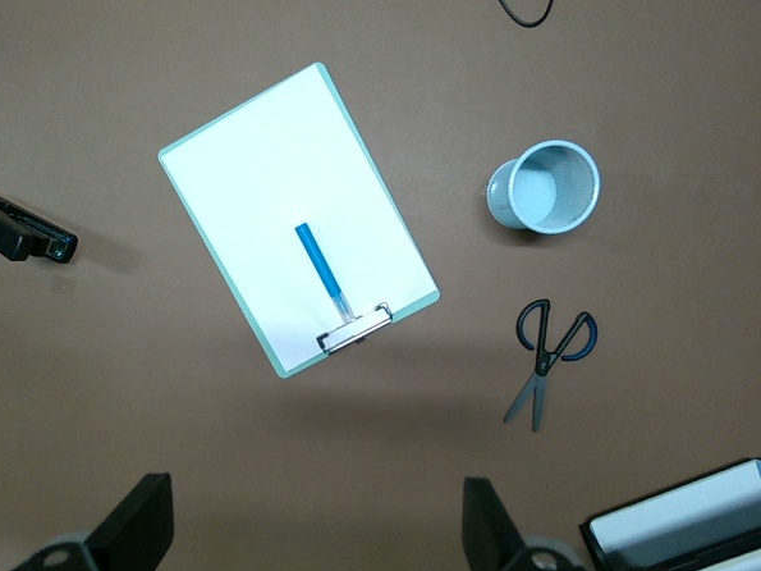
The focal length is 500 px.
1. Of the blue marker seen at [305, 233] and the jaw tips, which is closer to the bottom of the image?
the jaw tips
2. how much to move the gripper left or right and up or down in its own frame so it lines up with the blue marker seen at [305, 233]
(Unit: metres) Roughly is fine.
left: 0.04m, then up: 0.10m
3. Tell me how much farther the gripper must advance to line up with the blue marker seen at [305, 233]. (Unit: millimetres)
roughly 427mm
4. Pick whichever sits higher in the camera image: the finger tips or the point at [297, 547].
the finger tips
